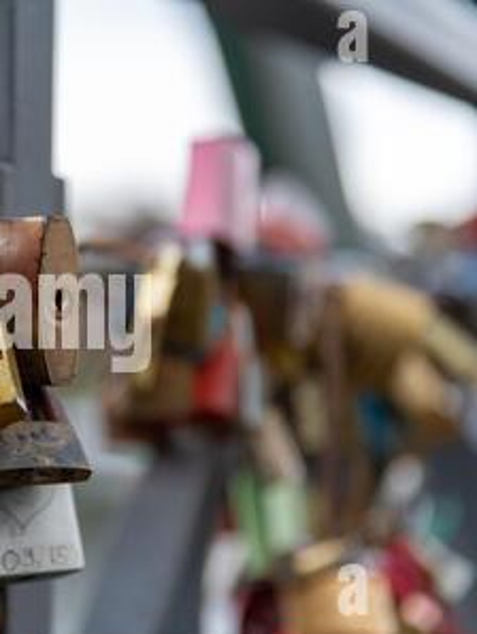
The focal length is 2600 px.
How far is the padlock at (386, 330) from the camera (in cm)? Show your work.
Endpoints: (382, 277), (382, 387)
Physical size ≈ 4.4 cm
Apparent size = 387 - 277 = 110 px
Depth = focal length · physical size / apparent size = 2600 · 4.4 / 110 = 104.0 cm
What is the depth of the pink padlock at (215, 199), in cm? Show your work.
Endpoints: (238, 135), (238, 248)
Physical size ≈ 4.1 cm
Apparent size = 248 - 135 = 113 px
Depth = focal length · physical size / apparent size = 2600 · 4.1 / 113 = 94.3 cm
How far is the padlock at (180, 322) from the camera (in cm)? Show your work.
Endpoints: (170, 240), (150, 387)
Physical size ≈ 5.0 cm
Apparent size = √((170 - 150)² + (387 - 240)²) = 148 px
Depth = focal length · physical size / apparent size = 2600 · 5.0 / 148 = 87.8 cm
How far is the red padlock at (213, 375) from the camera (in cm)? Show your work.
Endpoints: (228, 330), (225, 421)
Physical size ≈ 3.2 cm
Apparent size = √((228 - 225)² + (421 - 330)²) = 91 px
Depth = focal length · physical size / apparent size = 2600 · 3.2 / 91 = 91.4 cm
